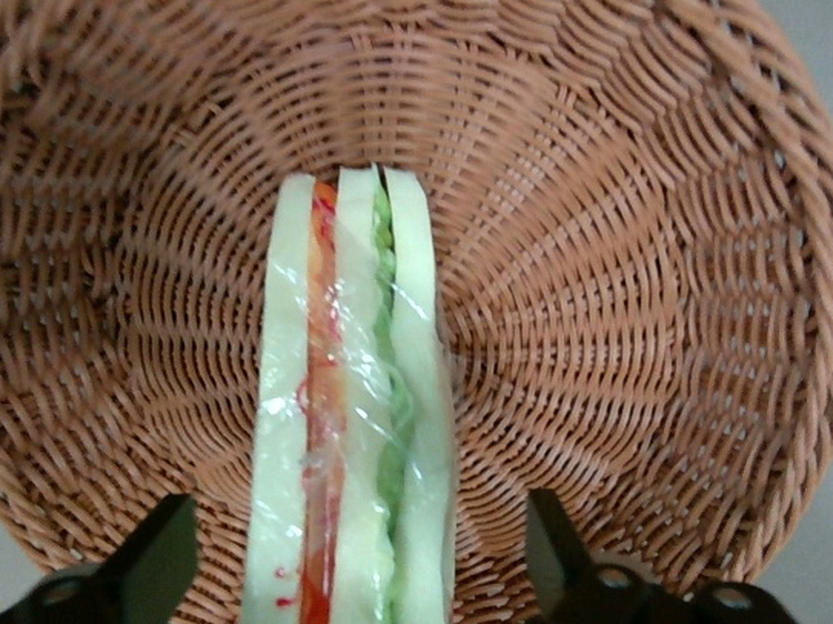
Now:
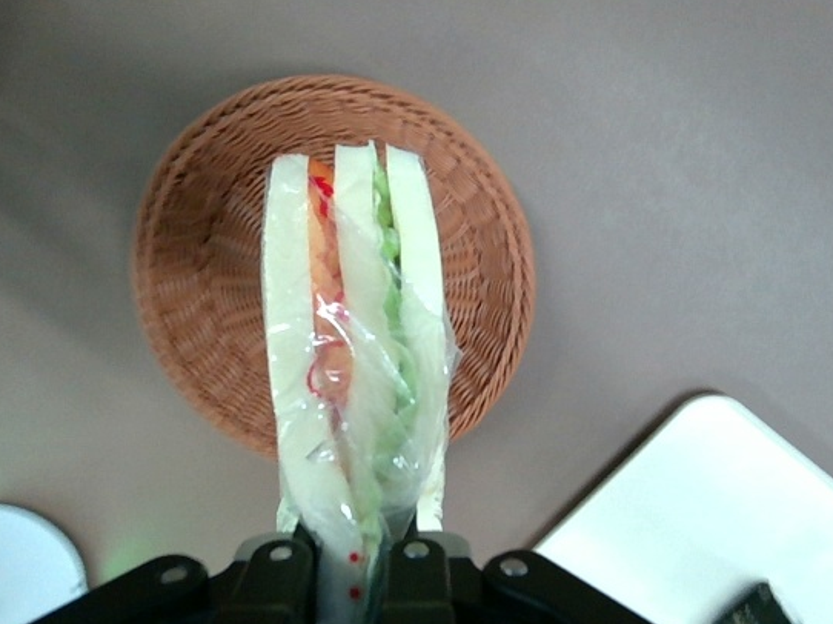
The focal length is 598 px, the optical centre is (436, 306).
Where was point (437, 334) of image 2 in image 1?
moved
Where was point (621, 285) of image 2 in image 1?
out of view
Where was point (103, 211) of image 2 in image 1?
out of view
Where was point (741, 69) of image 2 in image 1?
out of view
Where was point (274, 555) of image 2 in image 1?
on the gripper
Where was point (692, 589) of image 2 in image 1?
out of view
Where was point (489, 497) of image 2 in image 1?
out of view
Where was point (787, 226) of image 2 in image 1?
out of view
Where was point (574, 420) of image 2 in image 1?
[809, 607]
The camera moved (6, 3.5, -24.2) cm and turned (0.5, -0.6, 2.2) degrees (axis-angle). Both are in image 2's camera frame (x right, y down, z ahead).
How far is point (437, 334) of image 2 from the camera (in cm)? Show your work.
In image 1: it moved, so can't triangulate
Estimated depth ≈ 13.2 cm
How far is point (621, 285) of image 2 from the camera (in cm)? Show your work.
In image 1: out of view, so can't triangulate
Estimated depth ≈ 46.9 cm
